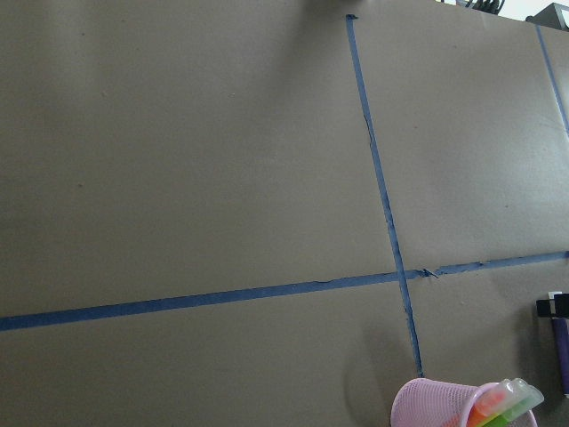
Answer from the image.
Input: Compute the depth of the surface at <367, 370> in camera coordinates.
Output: Roughly 41.9 cm.
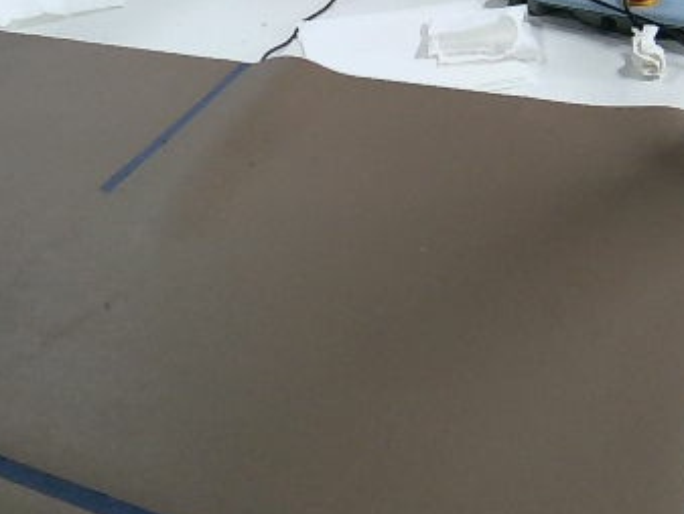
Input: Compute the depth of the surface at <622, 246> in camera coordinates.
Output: Roughly 52.7 cm.
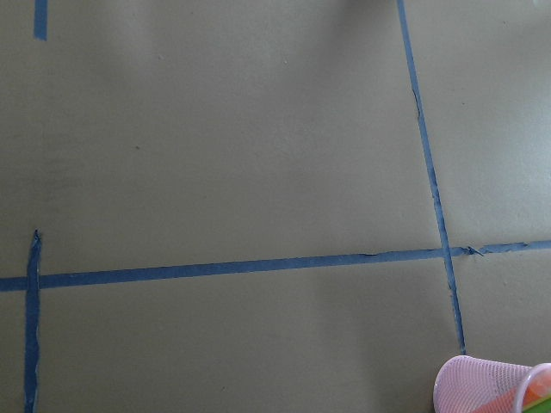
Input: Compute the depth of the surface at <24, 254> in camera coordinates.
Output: Roughly 30.2 cm.
